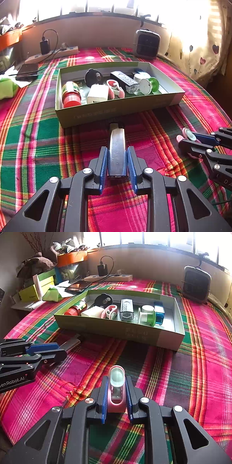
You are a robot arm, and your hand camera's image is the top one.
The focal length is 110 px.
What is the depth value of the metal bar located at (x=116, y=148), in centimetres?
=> 11.8 centimetres
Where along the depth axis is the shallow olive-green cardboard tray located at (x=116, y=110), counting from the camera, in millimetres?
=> 157 millimetres
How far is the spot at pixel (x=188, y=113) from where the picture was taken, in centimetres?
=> 20.2 centimetres
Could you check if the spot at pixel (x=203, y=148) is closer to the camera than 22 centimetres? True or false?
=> True
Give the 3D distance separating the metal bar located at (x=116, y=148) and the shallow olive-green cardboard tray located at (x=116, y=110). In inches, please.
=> 2.3 inches
